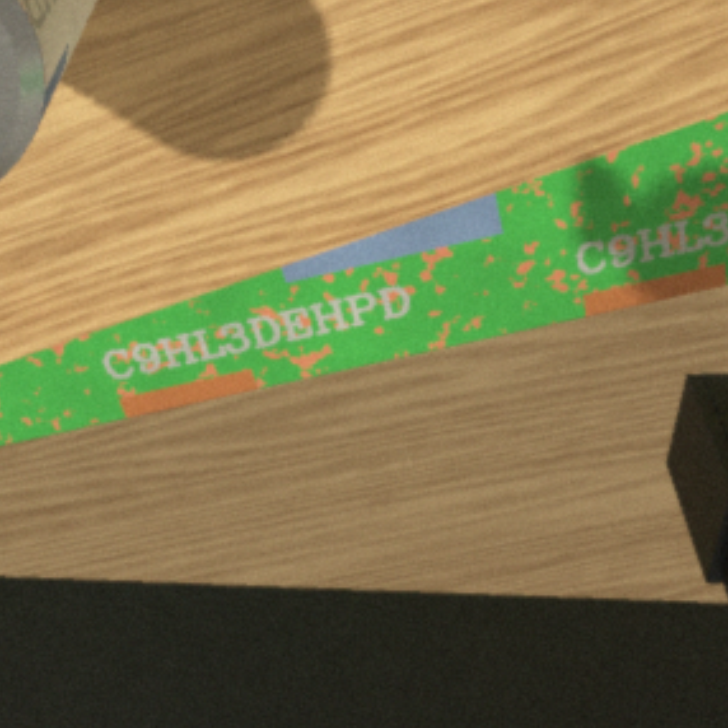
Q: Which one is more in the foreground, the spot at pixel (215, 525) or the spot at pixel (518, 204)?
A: the spot at pixel (518, 204)
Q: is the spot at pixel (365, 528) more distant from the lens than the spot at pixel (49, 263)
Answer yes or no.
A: yes
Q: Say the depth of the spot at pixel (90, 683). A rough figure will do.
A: 7 cm
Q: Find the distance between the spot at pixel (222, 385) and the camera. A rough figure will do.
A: 43 cm
